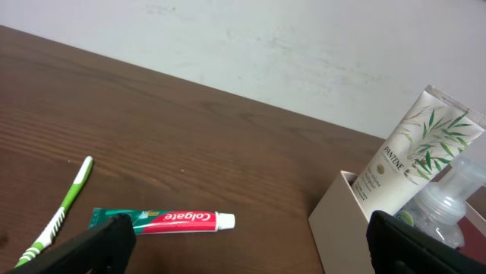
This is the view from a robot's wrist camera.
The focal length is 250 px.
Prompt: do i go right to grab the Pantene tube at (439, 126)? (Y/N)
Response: Y

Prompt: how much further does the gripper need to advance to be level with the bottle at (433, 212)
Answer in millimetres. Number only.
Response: 111

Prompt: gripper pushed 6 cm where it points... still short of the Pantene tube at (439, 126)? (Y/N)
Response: Y

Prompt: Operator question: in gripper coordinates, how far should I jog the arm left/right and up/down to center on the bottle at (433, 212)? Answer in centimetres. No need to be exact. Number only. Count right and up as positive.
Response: +18, -10

